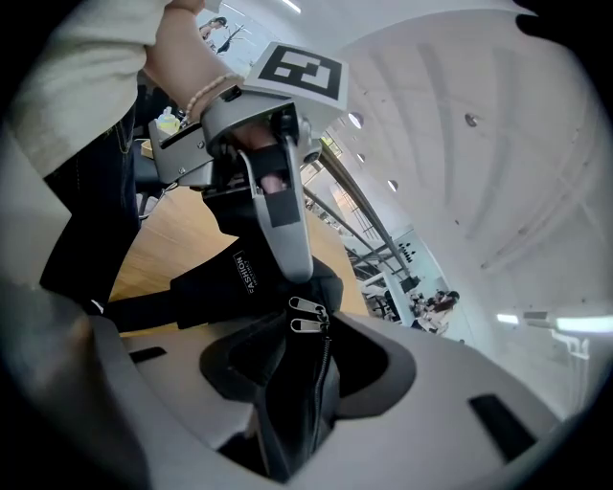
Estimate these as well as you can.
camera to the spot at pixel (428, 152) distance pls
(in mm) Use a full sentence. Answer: The distance between the lens and the spot at pixel (428, 152) is 3162mm.
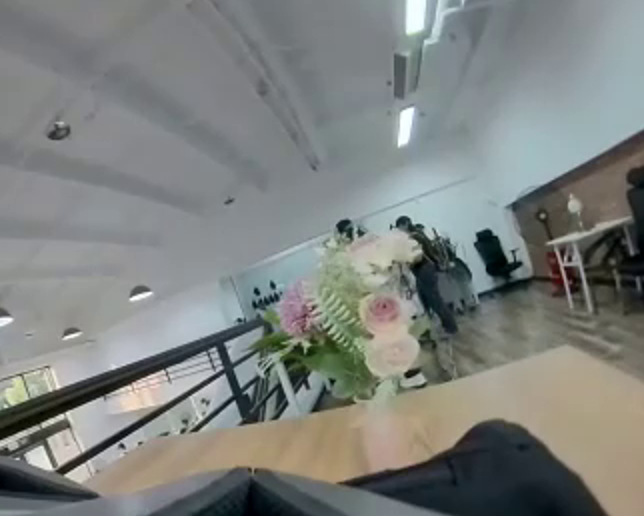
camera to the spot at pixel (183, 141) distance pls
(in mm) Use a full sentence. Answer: The distance between the lens and the spot at pixel (183, 141) is 3742mm.
